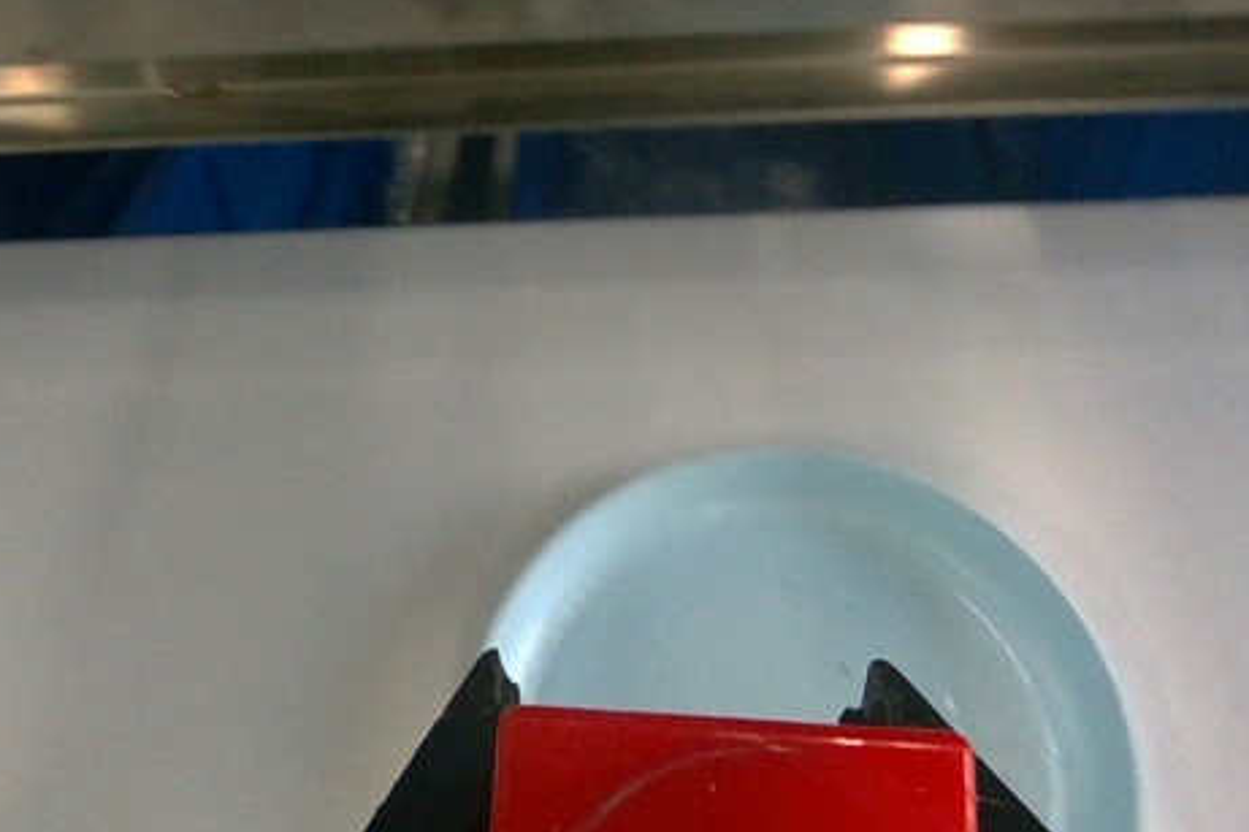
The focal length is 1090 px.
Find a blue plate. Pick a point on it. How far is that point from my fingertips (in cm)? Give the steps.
Where the fingertips would meet: at (682, 689), depth ≈ 10.1 cm
Blue plate: at (735, 584), depth ≈ 34.0 cm
Ahead = object depth - fingertip depth = 34.0 - 10.1 = 23.9 cm
Right of the fingertips ≈ 3.8 cm
Down from the fingertips ≈ 2.1 cm
Distance = √(ahead² + right² + down²) = √(23.9² + 3.8² + 2.1²) = 24.3 cm
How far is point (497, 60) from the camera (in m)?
0.324
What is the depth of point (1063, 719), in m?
0.309
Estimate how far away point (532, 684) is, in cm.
32.3
